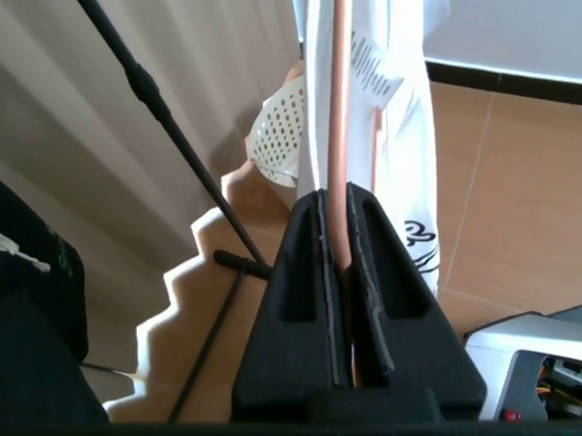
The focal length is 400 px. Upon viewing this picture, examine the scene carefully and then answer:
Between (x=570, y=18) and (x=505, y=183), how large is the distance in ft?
1.680

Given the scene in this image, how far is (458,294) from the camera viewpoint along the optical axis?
3.657 feet

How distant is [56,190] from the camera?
889 millimetres

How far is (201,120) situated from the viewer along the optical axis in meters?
1.208

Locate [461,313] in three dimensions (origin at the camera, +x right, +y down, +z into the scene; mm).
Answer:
(481, 269, 1088)

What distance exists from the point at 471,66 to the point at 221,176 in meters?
0.978

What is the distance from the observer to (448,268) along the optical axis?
3.805ft

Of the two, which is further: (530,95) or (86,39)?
(530,95)

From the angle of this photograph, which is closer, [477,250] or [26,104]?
[26,104]

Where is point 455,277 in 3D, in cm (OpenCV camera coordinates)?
(48.4, 17.7, 113.9)

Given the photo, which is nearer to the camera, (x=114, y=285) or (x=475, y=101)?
(x=114, y=285)

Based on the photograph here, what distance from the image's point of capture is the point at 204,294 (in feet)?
4.234

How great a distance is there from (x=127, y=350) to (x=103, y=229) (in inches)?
17.27

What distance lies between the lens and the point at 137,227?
1127mm

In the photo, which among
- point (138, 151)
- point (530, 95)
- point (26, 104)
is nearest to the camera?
point (26, 104)

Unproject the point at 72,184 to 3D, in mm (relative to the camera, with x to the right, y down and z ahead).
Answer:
(-503, -77, 916)

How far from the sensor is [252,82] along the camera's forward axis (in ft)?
4.563

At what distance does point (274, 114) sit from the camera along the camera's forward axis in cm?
122.4

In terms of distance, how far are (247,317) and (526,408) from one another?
754 millimetres

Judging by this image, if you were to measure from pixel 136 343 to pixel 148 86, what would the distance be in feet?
3.182

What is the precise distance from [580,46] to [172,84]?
4.039 ft

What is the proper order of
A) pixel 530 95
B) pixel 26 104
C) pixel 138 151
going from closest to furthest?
pixel 26 104, pixel 138 151, pixel 530 95

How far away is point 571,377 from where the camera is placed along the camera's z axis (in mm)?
820
